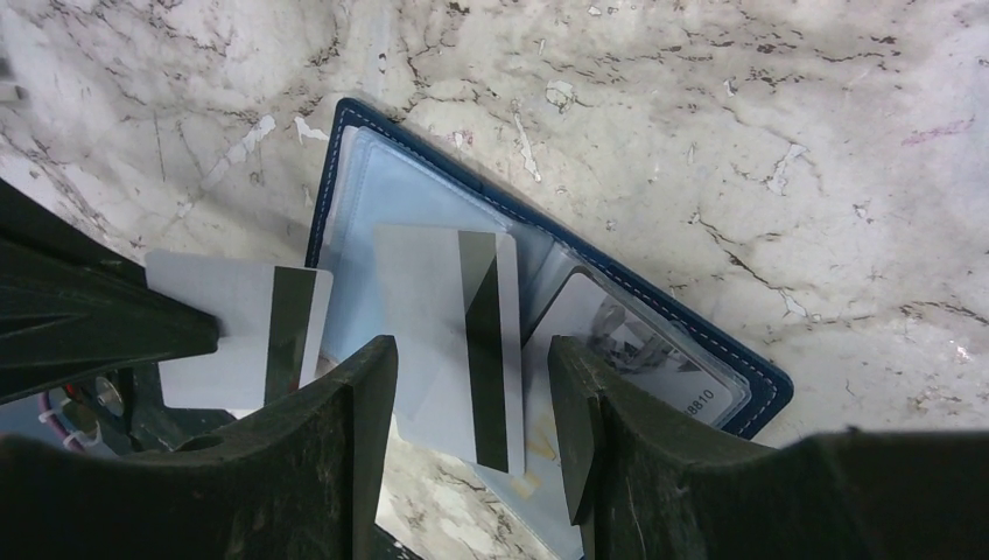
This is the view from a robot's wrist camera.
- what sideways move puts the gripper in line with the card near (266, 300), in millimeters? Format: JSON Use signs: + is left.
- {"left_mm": 70}
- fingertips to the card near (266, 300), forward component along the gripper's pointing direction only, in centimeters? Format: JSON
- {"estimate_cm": 2}
